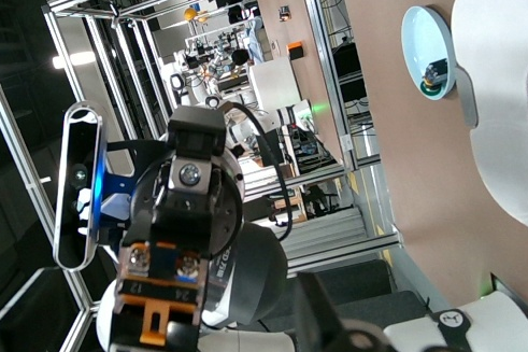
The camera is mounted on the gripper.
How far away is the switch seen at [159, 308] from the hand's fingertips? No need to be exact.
1 in
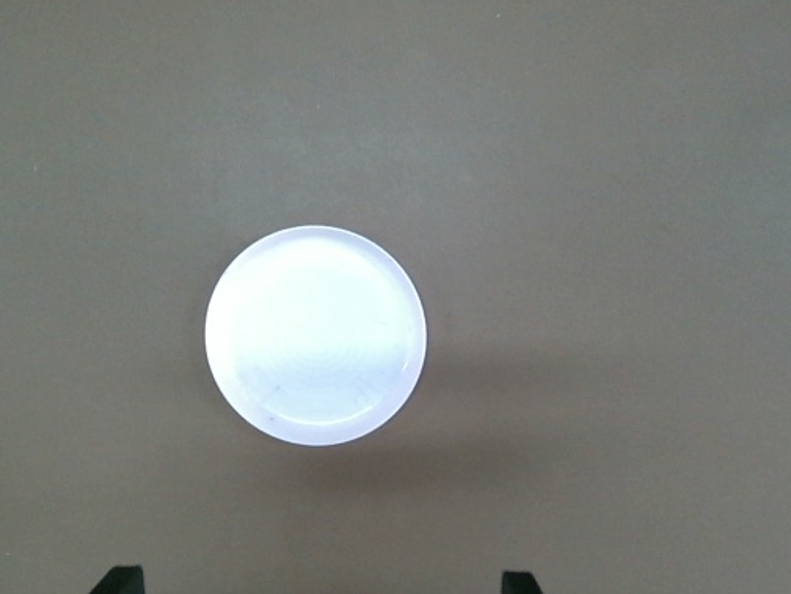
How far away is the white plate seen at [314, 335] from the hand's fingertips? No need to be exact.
14 in
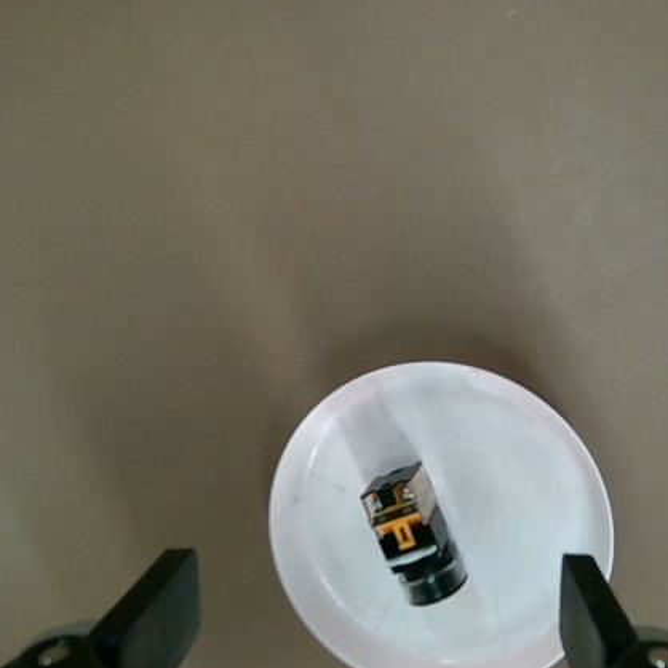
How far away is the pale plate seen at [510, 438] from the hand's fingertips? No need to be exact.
7 in
